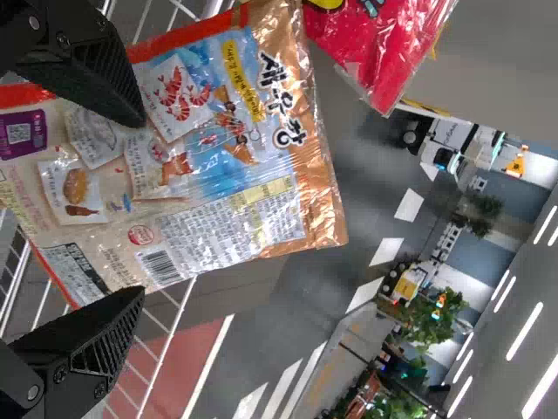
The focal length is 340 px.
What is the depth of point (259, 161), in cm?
20.4
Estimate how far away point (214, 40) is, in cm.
17.8
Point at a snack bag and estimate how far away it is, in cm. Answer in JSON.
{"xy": [223, 183], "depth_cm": 20.7}
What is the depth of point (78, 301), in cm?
24.5
